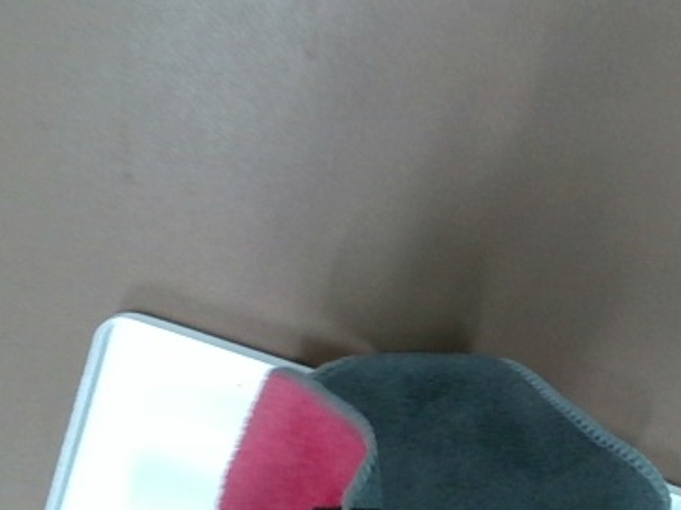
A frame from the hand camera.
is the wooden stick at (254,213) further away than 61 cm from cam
Wooden stick not found

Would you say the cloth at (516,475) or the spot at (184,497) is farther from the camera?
The spot at (184,497)

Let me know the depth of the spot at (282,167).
About 24.8 cm

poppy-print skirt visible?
No

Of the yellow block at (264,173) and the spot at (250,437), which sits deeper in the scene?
Can't see any yellow block

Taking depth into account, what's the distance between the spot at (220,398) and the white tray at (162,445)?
About 2.9 cm

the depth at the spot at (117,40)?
About 24.1 cm

